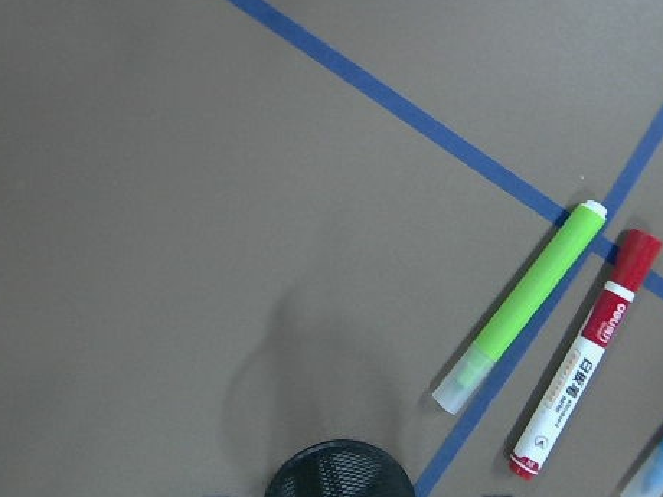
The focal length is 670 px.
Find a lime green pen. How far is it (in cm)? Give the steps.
Position in the image: (581, 226)
Edges: (442, 407), (599, 204)
Span in pixels = sqrt((599 - 442)**2 + (407 - 204)**2) = 257 px
True span ~ 13.3 cm
Depth = focal length * true span / span in pixels = 670 * 13.3 / 257 = 34.7 cm
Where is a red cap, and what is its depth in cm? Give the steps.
Position in the image: (639, 252)
Edges: (622, 284), (647, 234)
Span in pixels = sqrt((647 - 622)**2 + (284 - 234)**2) = 56 px
True span ~ 3.0 cm
Depth = focal length * true span / span in pixels = 670 * 3.0 / 56 = 35.9 cm
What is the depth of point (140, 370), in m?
0.338
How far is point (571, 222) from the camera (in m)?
0.350
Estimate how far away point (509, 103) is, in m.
0.351
